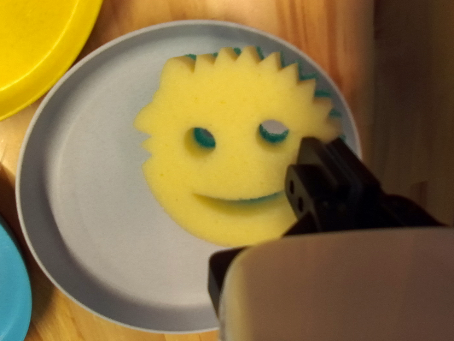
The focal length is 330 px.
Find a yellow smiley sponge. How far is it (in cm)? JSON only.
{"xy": [229, 94], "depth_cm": 14.6}
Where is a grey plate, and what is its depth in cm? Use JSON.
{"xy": [117, 256], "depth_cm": 27.7}
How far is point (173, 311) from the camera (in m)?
0.299
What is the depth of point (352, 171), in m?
0.123
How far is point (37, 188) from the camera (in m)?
0.237
